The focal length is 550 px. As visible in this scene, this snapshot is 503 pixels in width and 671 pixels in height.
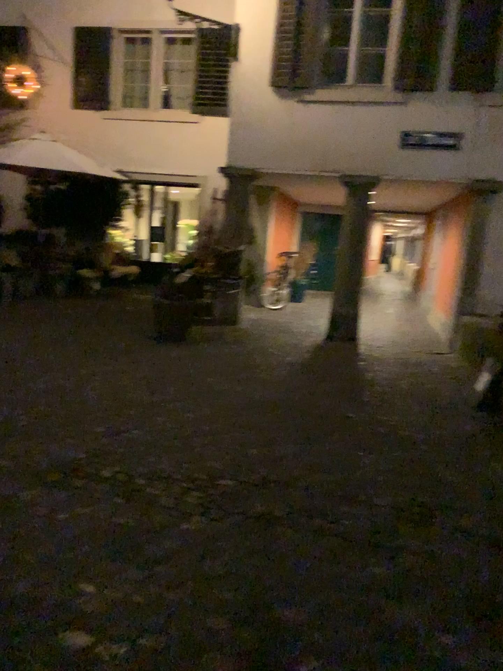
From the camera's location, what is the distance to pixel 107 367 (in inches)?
197

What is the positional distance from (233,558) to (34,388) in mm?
2490

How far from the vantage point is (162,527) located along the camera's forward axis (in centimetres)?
248

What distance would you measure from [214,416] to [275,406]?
0.63 m

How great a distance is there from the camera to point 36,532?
2.31 m

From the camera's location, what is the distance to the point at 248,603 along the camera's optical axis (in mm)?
2027

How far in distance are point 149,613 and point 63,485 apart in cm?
103

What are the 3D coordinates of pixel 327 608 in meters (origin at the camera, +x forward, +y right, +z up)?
(2.05, 0.29, -1.04)

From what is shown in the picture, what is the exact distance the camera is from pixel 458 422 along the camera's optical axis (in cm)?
458

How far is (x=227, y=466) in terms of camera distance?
3221 millimetres

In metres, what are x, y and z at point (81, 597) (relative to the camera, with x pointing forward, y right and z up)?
(1.96, -0.60, -0.95)

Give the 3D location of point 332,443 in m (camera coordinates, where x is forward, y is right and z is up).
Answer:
(3.82, 0.57, -0.79)

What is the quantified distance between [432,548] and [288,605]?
889 millimetres

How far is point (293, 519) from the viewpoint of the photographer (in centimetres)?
270

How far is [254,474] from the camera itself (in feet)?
10.4

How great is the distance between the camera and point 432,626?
202cm

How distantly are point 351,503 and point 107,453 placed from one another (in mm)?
1394
